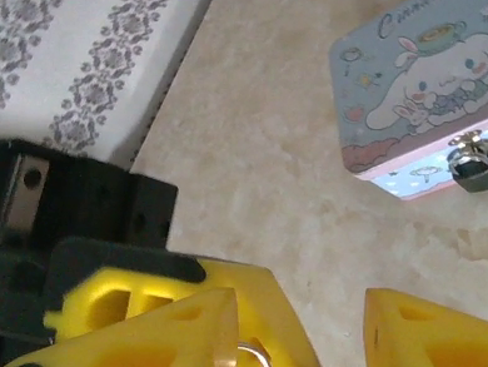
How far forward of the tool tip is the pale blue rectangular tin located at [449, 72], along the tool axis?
around 9.7in
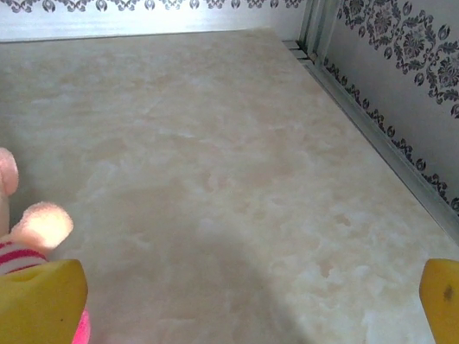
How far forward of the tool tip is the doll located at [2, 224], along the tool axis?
around 3.3in
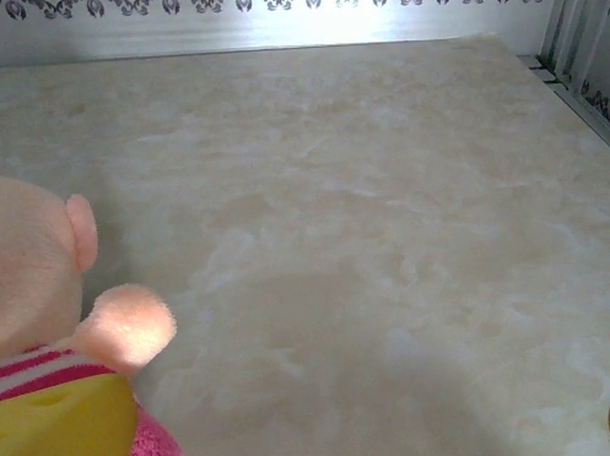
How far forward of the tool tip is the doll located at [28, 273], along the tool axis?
around 2.5in
